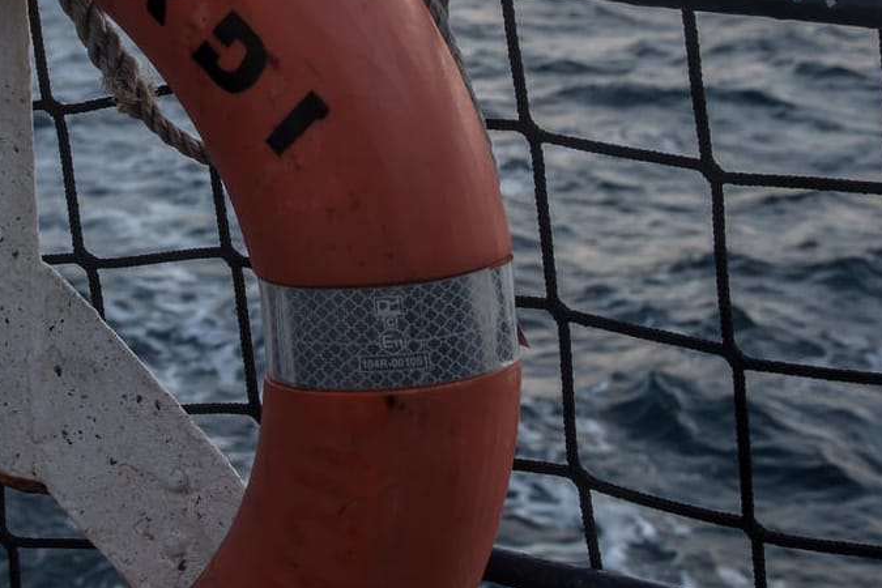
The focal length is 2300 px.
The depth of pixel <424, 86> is 130 cm.
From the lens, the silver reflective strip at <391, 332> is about 130 cm away.
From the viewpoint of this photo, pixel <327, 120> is 129 cm away.
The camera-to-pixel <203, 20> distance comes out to 131 cm.
